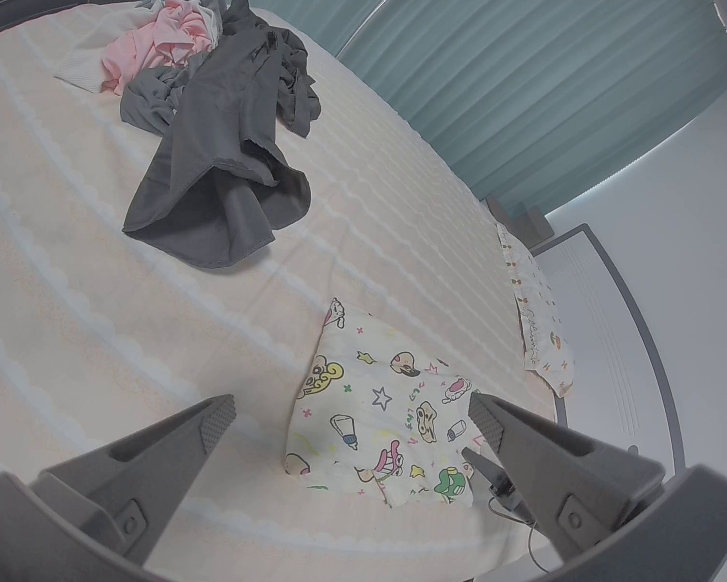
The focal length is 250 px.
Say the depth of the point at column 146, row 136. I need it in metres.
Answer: 0.203 metres
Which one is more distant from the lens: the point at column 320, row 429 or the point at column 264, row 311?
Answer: the point at column 264, row 311
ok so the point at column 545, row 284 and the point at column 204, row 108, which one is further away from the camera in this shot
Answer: the point at column 545, row 284
